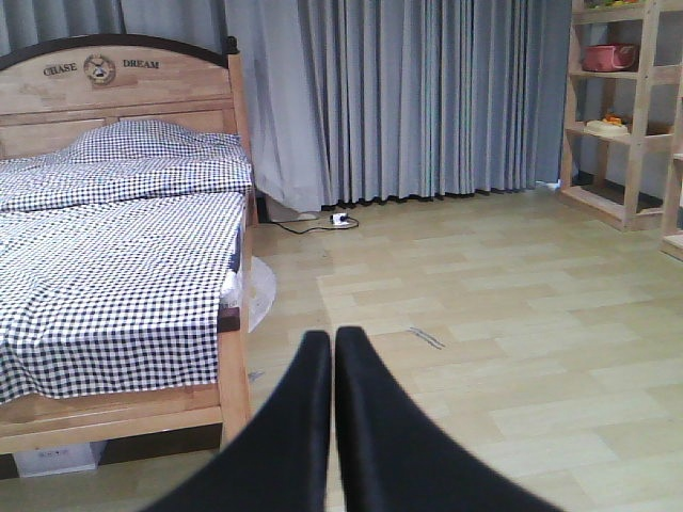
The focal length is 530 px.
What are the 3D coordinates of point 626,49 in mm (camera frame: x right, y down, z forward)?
(1606, -1000, 2899)

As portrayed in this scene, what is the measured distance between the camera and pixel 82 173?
2345 mm

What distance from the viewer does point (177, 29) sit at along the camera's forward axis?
9.821 ft

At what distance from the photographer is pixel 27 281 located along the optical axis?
1.41 m

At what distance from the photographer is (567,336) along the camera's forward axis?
1731 mm

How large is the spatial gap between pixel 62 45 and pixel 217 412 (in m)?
2.38

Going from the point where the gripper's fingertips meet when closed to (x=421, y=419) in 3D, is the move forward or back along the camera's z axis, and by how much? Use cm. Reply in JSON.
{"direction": "back", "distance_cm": 3.5}

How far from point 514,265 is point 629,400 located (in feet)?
2.96

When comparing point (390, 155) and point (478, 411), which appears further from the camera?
point (390, 155)

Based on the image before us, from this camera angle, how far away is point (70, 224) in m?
1.88

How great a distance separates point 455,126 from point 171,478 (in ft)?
8.08

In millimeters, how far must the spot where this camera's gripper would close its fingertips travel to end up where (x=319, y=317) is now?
1821

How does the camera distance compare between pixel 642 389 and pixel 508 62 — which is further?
pixel 508 62

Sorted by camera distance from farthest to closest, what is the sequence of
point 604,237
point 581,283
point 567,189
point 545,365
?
point 567,189 → point 604,237 → point 581,283 → point 545,365

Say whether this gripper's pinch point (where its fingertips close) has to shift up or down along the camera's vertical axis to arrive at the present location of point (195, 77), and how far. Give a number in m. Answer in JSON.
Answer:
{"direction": "up", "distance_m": 0.905}

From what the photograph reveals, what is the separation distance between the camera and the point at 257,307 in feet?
7.36

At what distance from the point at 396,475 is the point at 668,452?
58.42 inches

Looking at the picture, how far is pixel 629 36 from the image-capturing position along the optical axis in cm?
306.1

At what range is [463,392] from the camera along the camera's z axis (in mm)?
1479

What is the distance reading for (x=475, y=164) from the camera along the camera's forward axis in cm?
322.7

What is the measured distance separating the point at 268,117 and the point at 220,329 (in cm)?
214.5

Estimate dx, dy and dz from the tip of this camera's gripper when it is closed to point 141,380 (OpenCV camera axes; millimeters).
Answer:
(-441, 312, 1124)

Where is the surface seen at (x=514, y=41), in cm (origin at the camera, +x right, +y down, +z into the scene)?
(104.8, -109.7, 304.0)

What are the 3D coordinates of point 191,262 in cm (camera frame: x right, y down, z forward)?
(-38.2, 8.1, 146.4)

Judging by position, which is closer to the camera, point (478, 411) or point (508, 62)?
point (478, 411)

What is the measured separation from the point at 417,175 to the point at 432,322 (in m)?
1.52

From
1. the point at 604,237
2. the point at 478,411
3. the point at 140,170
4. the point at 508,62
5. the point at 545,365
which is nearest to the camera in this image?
the point at 478,411
